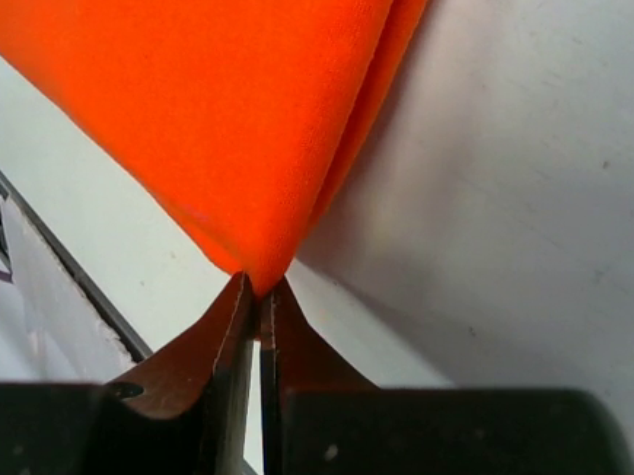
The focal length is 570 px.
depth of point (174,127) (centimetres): 16.3
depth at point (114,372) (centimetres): 30.4
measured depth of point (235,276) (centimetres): 14.3
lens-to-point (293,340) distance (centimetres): 9.9
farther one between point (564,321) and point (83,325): point (83,325)
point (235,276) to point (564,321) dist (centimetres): 7.5
